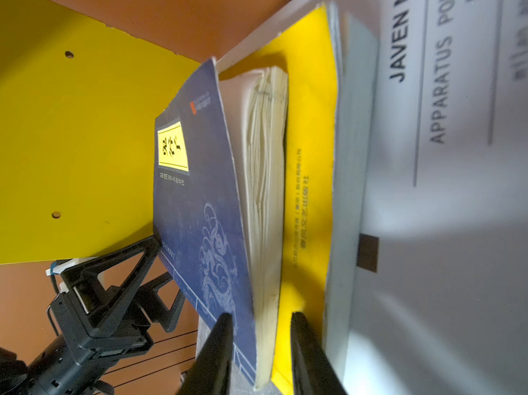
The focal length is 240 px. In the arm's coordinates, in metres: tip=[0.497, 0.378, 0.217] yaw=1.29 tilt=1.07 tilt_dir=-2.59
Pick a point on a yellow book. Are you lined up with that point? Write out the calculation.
Yellow book: pixel (300, 50)
Spot straight below the gripper: (265, 322)
Offset right in the picture ≈ 0.026 m
Offset up in the picture ≈ 0.097 m
Picture right, in the arm's axes = (cos(yaw), sin(yaw)) = (cos(1.29), sin(1.29)) = (0.277, 0.961)
Picture up, in the arm's axes = (-sin(yaw), cos(yaw)) = (-0.961, 0.277)
Move = offset right · picture right + offset up · picture up = 0.026 · (0.277, 0.961) + 0.097 · (-0.961, 0.277) = (-0.086, 0.052) m
Target = tip + move = (0.497, 0.378) + (-0.086, 0.052) = (0.411, 0.430) m
Distance to move = √((-0.086)² + 0.052²) = 0.100 m
Lined up (within 0.02 m)? 0.100 ≥ 0.02, so no
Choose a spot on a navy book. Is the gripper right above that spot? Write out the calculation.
Navy book: pixel (196, 202)
Spot straight below the gripper: (265, 322)
Offset right in the picture ≈ -0.055 m
Offset up in the picture ≈ 0.050 m
Picture right, in the arm's axes = (cos(yaw), sin(yaw)) = (cos(1.29), sin(1.29)) = (0.277, 0.961)
Picture up, in the arm's axes = (-sin(yaw), cos(yaw)) = (-0.961, 0.277)
Move = offset right · picture right + offset up · picture up = -0.055 · (0.277, 0.961) + 0.050 · (-0.961, 0.277) = (-0.063, -0.039) m
Target = tip + move = (0.497, 0.378) + (-0.063, -0.039) = (0.434, 0.339) m
Distance to move = √((-0.063)² + (-0.039)²) = 0.074 m
Lined up (within 0.02 m)? 0.074 ≥ 0.02, so no
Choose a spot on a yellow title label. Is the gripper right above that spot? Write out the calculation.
Yellow title label: pixel (172, 157)
Spot straight below the gripper: (265, 322)
Offset right in the picture ≈ -0.096 m
Offset up in the picture ≈ 0.086 m
Picture right, in the arm's axes = (cos(yaw), sin(yaw)) = (cos(1.29), sin(1.29)) = (0.277, 0.961)
Picture up, in the arm's axes = (-sin(yaw), cos(yaw)) = (-0.961, 0.277)
Move = offset right · picture right + offset up · picture up = -0.096 · (0.277, 0.961) + 0.086 · (-0.961, 0.277) = (-0.109, -0.068) m
Target = tip + move = (0.497, 0.378) + (-0.109, -0.068) = (0.388, 0.310) m
Distance to move = √((-0.109)² + (-0.068)²) = 0.128 m
Lined up (within 0.02 m)? 0.128 ≥ 0.02, so no
